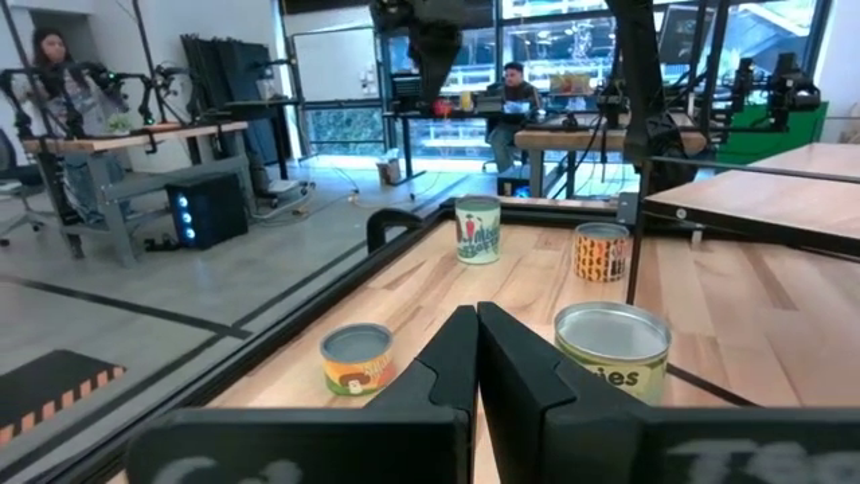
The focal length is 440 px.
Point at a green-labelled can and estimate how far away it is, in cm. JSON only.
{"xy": [613, 336], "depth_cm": 26.1}
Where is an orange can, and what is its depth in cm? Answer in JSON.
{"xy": [601, 239], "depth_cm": 52.5}
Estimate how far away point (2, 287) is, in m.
2.58
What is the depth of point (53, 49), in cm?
293.2
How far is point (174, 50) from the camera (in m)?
3.68
